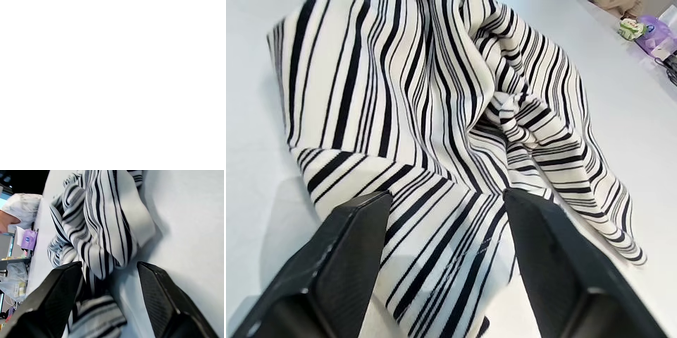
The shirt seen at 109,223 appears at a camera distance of 9.1 centimeters.
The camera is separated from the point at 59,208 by 15.2 centimeters.
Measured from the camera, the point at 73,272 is 8.1 centimeters away.
